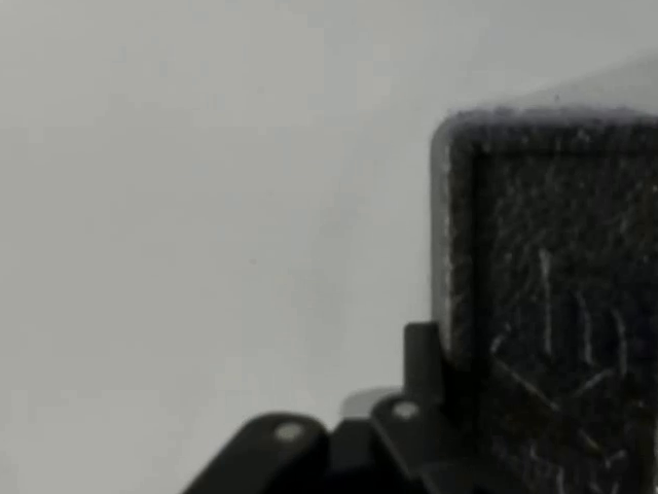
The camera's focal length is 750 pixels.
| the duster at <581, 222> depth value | 13.8 centimetres |
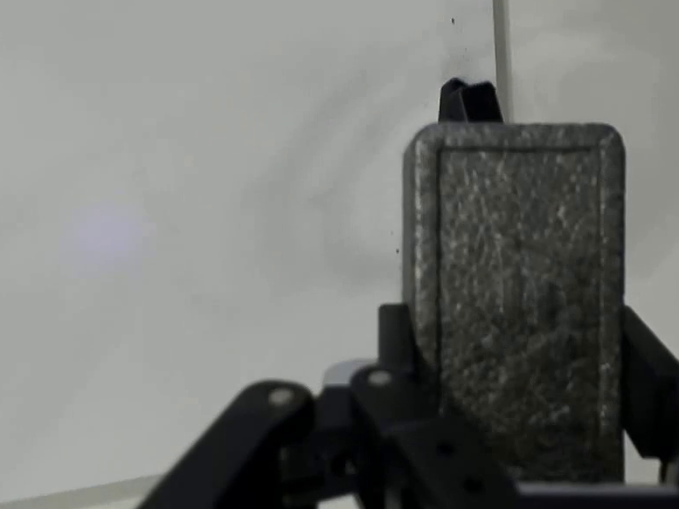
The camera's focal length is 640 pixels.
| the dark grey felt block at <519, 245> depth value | 14.2 centimetres |
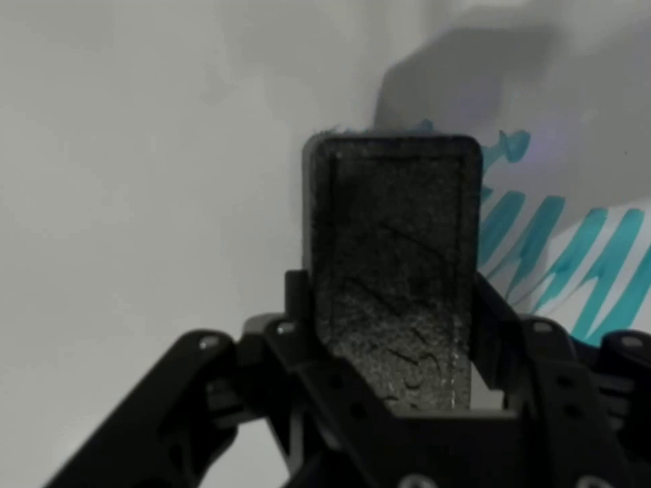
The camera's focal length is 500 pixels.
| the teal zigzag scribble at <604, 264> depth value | 20.2 centimetres |
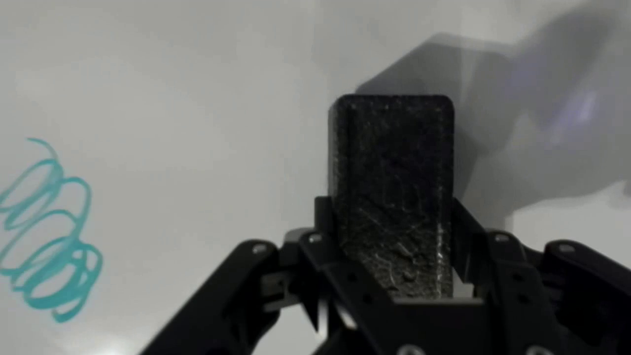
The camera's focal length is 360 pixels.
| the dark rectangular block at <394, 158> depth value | 14.0 centimetres |
